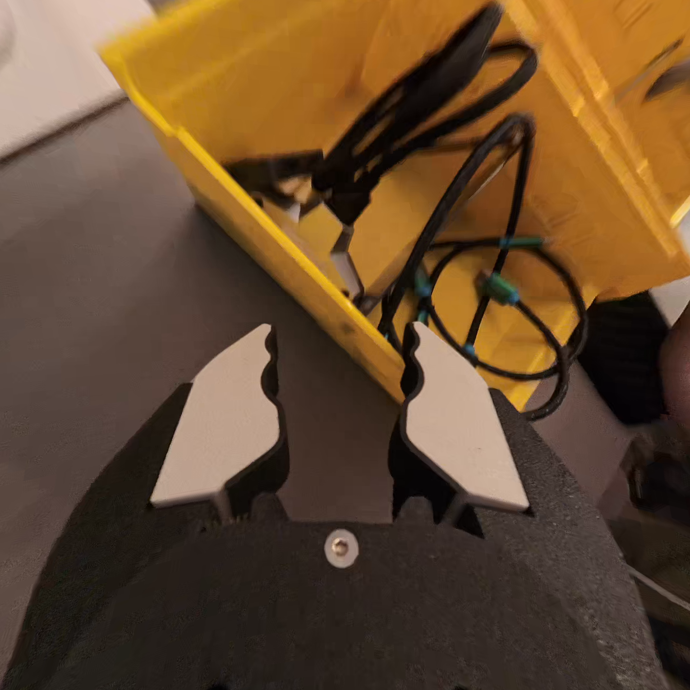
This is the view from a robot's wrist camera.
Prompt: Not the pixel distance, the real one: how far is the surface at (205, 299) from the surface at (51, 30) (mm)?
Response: approximately 188 mm

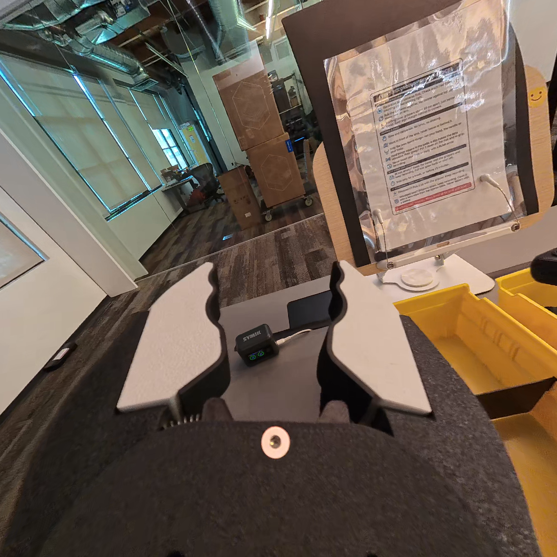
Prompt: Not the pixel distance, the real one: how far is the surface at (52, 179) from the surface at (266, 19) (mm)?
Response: approximately 4419 mm

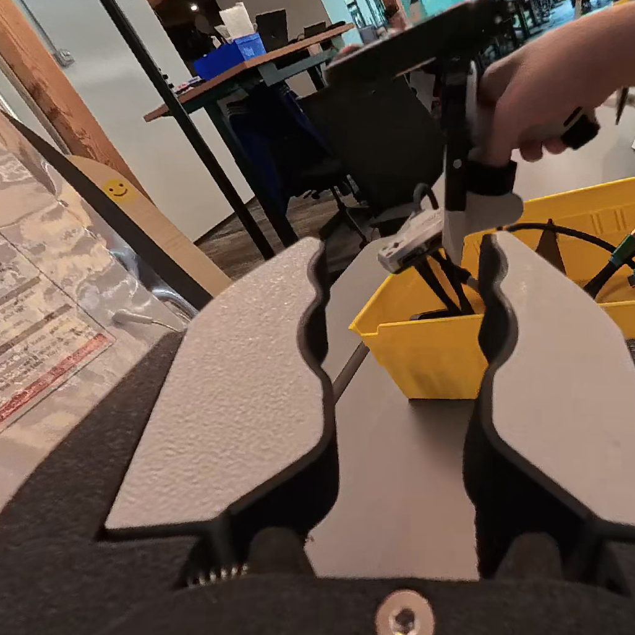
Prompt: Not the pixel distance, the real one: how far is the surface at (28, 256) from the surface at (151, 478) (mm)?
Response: approximately 374 mm

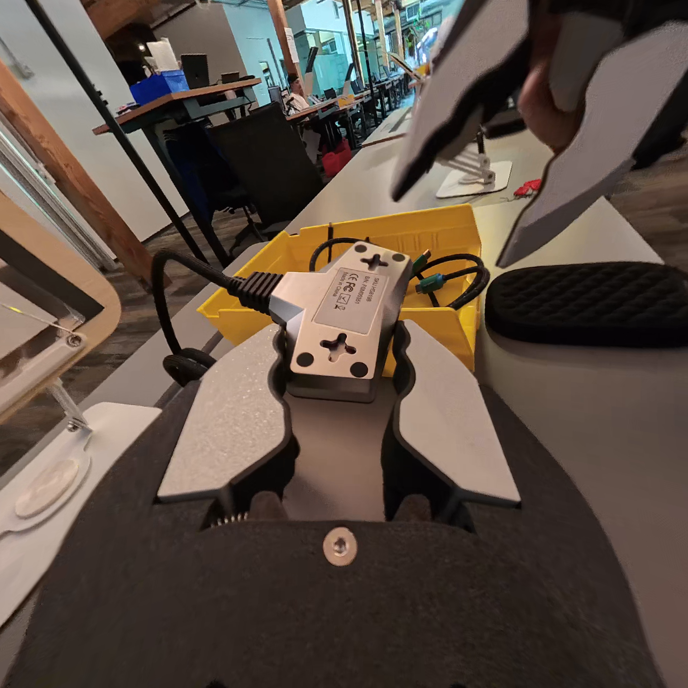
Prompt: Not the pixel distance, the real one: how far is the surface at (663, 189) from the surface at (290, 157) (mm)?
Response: approximately 2176 mm

